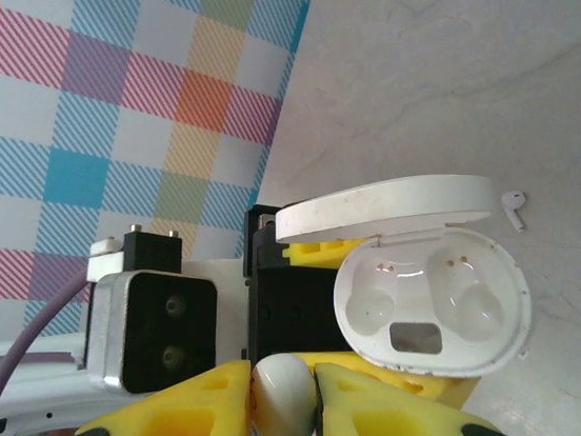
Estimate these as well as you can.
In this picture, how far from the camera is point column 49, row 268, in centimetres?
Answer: Somewhere near 67.1 cm.
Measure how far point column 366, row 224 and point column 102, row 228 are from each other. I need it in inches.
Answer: Approximately 27.1 in.
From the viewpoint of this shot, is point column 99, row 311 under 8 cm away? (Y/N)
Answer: N
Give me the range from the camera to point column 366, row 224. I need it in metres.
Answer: 0.092 m, roughly.
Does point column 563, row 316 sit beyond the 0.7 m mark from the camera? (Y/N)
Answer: N
